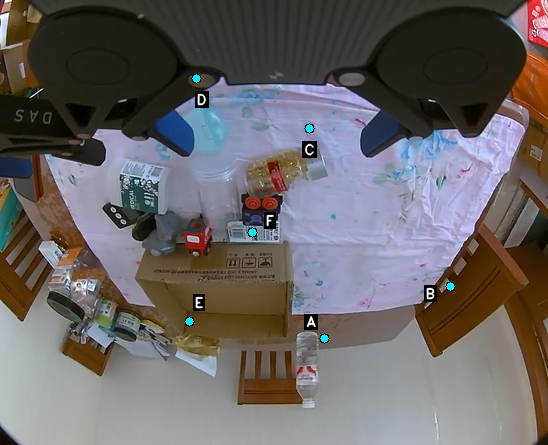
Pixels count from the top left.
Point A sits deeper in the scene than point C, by 42 cm.
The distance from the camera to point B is 56 cm.
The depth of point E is 54 cm.
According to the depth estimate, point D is 6 cm from the camera.
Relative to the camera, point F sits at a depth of 38 cm.
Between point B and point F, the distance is 56 cm.
